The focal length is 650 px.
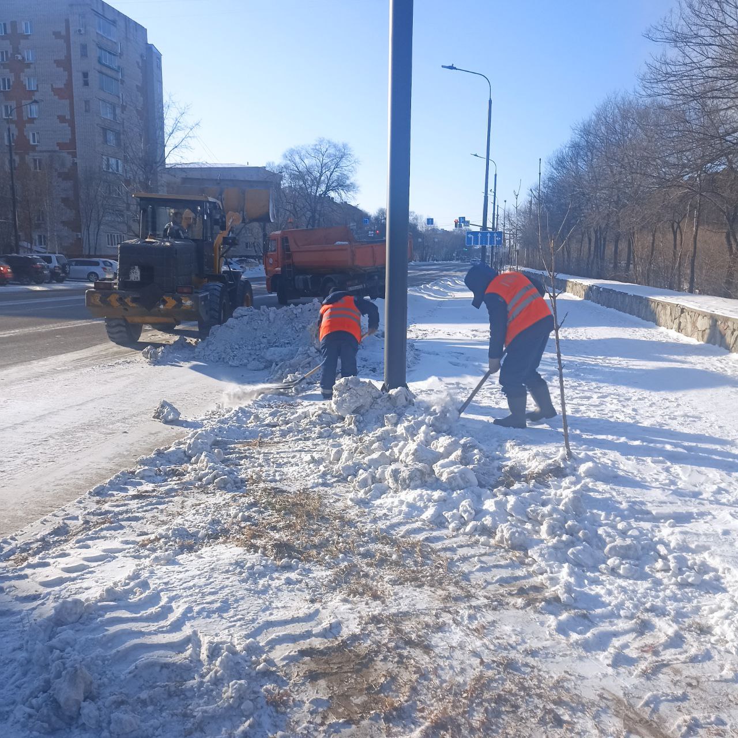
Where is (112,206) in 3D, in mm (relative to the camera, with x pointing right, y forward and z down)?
(-21192, 53938, -13469)

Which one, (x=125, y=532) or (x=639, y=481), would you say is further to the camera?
(x=639, y=481)

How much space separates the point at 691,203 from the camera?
22172mm

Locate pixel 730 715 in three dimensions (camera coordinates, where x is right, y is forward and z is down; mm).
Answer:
(1429, 2580, 1372)

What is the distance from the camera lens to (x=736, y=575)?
3553 mm

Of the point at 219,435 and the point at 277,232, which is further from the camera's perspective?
the point at 277,232

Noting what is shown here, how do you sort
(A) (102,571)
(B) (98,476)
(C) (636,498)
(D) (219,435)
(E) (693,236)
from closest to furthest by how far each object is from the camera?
(A) (102,571), (C) (636,498), (B) (98,476), (D) (219,435), (E) (693,236)

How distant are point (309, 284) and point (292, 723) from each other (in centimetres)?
2064

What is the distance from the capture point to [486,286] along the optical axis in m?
6.64

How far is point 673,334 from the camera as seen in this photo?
13.9 metres

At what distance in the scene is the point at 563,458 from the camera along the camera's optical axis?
523cm

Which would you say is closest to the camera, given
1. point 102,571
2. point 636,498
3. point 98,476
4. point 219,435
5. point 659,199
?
point 102,571

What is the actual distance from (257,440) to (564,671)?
4015mm

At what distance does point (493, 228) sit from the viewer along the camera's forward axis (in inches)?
1415

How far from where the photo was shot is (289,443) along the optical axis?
6121 mm

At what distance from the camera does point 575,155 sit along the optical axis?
150 feet

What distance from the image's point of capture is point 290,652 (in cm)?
289

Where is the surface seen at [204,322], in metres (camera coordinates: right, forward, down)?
(-3.05, 12.09, -0.87)

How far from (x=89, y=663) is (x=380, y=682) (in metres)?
1.21

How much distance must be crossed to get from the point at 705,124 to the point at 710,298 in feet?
17.1

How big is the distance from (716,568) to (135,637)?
307 cm

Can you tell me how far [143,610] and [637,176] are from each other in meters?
22.1
